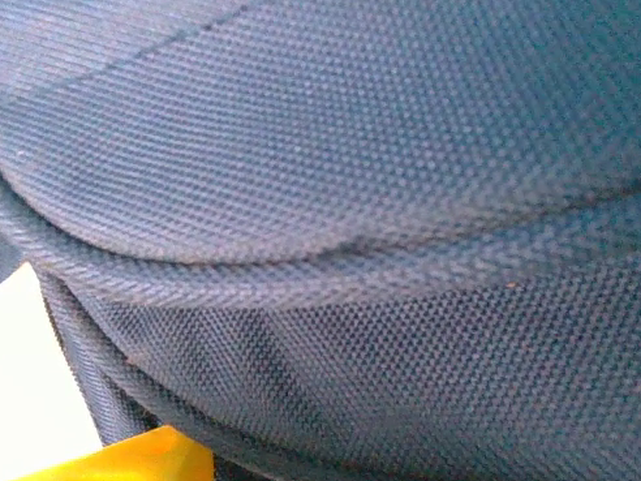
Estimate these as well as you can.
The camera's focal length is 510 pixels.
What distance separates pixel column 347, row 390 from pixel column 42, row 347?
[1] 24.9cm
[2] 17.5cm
[2]
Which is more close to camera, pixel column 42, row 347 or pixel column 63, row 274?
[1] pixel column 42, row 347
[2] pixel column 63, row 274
[2]
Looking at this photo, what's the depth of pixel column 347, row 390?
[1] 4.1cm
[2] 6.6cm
[2]
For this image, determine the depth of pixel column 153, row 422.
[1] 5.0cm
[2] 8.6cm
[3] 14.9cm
[2]
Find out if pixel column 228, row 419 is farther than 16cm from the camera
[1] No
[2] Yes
[1]
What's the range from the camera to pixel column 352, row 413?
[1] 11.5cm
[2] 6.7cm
[2]
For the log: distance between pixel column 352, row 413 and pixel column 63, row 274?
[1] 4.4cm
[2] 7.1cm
[1]
